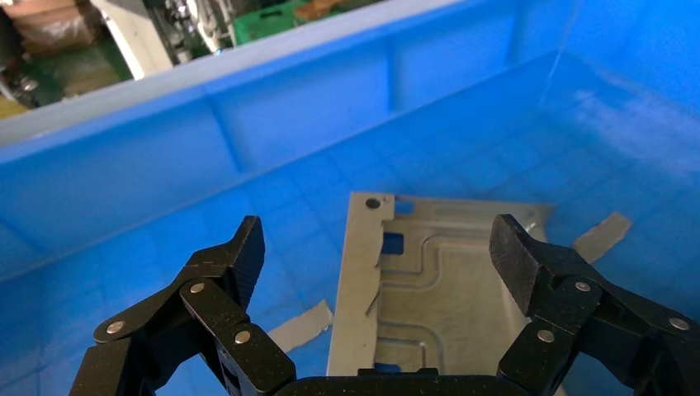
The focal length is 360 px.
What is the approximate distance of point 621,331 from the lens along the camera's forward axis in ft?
0.312

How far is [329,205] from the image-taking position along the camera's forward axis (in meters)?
0.287

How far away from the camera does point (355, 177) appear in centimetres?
30.6

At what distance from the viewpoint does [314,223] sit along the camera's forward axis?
10.86 inches

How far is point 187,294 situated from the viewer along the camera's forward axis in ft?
0.338

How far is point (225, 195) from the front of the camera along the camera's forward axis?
0.302 meters
